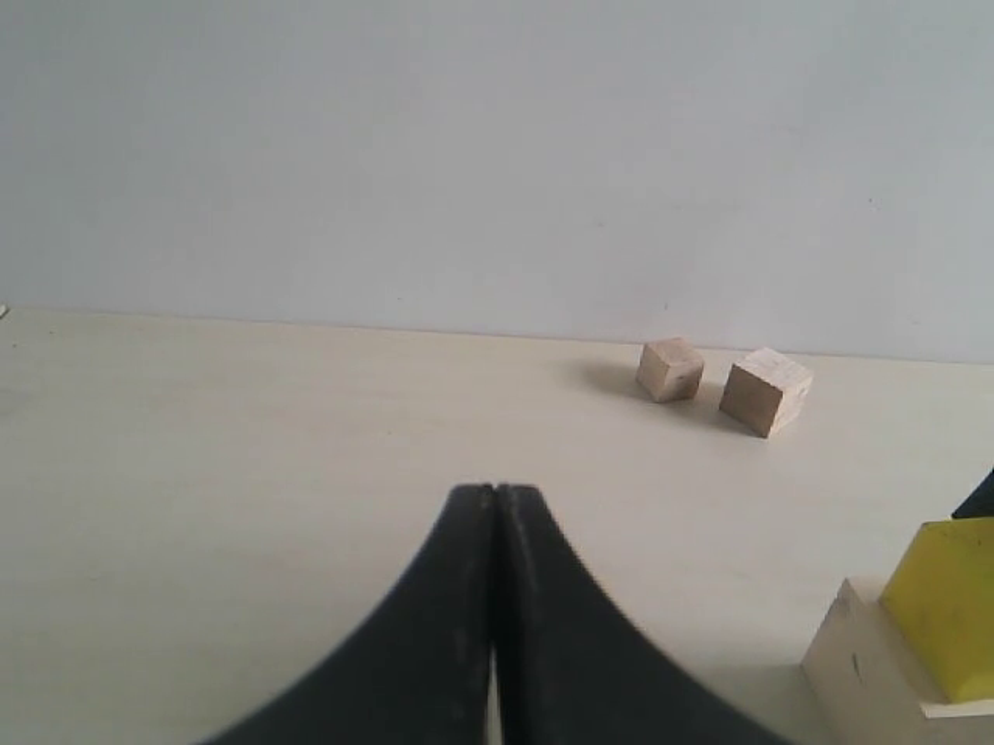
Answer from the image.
- Can I get the width of the small wood cube @ (x=768, y=387) (millimetres)?
= 66
- depth check: the yellow cube @ (x=937, y=598) vs the small wood cube @ (x=768, y=387), which is farther
= small wood cube
